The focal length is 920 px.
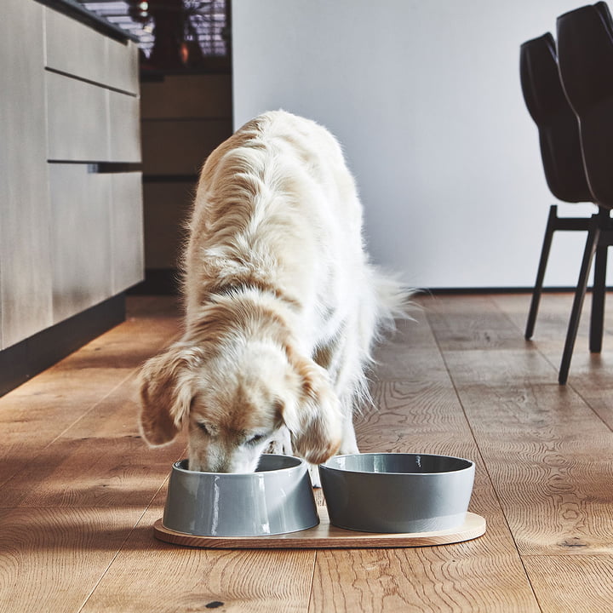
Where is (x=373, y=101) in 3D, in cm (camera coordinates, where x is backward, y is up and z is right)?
(-488, 109, 35)

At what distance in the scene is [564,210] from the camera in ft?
16.1

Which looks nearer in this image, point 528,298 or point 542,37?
point 542,37

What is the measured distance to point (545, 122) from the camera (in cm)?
332

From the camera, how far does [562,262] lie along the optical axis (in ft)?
16.4

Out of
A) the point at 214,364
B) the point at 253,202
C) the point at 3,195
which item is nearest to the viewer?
the point at 214,364

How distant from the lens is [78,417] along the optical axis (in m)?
2.39

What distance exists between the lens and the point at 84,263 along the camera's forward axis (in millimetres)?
3318

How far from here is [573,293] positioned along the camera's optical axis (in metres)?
4.92

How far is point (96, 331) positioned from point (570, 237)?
2648 millimetres

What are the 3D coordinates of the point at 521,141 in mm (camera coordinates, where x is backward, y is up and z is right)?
(-4910, 878, 1146)

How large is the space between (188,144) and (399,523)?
387 centimetres

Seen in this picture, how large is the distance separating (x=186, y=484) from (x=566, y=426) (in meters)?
1.15

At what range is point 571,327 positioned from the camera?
9.02ft

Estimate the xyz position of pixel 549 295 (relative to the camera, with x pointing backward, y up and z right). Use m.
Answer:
(-4.89, 0.06, 1.29)

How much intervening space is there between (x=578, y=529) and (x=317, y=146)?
1008 millimetres

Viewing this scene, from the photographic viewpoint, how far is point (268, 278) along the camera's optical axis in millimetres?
1524

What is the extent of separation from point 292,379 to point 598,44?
5.07ft

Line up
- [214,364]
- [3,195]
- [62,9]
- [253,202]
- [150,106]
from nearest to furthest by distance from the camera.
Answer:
[214,364]
[253,202]
[3,195]
[62,9]
[150,106]

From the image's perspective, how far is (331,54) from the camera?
4.83 meters

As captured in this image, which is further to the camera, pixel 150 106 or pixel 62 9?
pixel 150 106

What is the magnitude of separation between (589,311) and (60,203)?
98.1 inches
